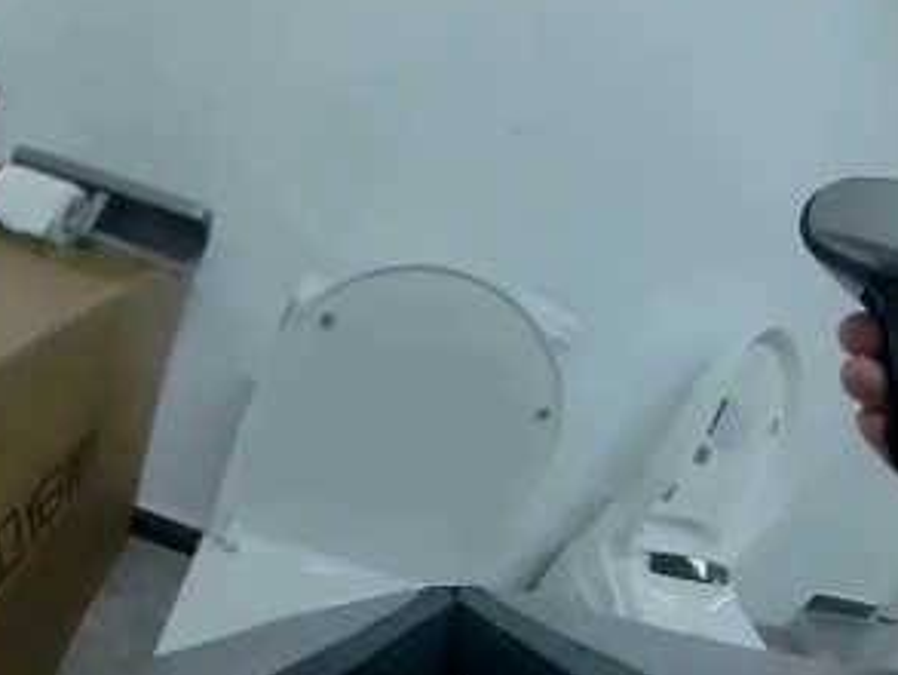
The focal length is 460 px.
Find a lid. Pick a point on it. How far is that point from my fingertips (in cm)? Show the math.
Where the fingertips would meet: at (479, 570), depth ≈ 11.0 cm
Lid: at (403, 424), depth ≈ 52.0 cm
Ahead = object depth − fingertip depth = 52.0 − 11.0 = 41.0 cm
Right of the fingertips ≈ -5.8 cm
Down from the fingertips ≈ 2.3 cm
Distance = √(ahead² + right² + down²) = √(41.0² + (-5.8)² + 2.3²) = 41.5 cm
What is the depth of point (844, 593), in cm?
135.1
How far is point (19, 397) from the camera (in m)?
0.304
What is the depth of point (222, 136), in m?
0.642
